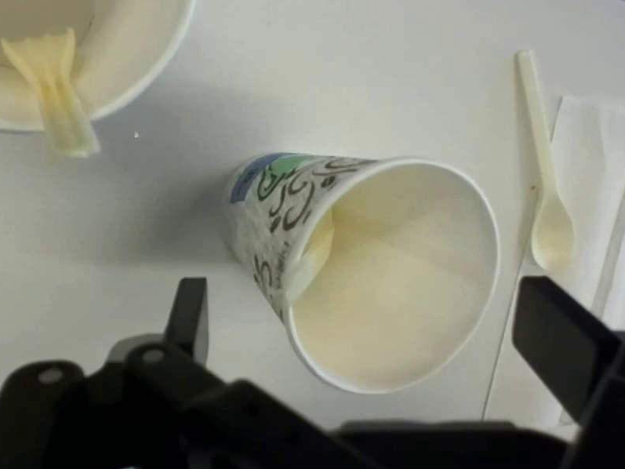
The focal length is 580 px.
<question>What's the camera depth reading for the spoon @ [543, 164] in centimeters? Leave out the unit.</question>
<answer>36.6</answer>
<question>What's the camera depth reading for the countertop @ [340, 70] in centimeters? Leave out the unit.</question>
<answer>29.6</answer>
<question>What's the camera depth reading for pixel [232, 32] in centimeters? Leave out the unit.</question>
<answer>26.5</answer>
<question>What's the camera depth reading for the patterned paper cup @ [390, 286] in centimeters? Leave out the unit.</question>
<answer>25.0</answer>
<question>What's the camera depth reading for pixel [101, 324] in centimeters? Leave out the unit.</question>
<answer>27.7</answer>
<question>What's the camera depth reading for pixel [408, 294] in centimeters? Leave out the unit.</question>
<answer>24.2</answer>
<question>Give the depth of pixel [4, 297] relative to the camera. Report lengths in centimeters. Leave out the unit.</question>
<answer>25.3</answer>
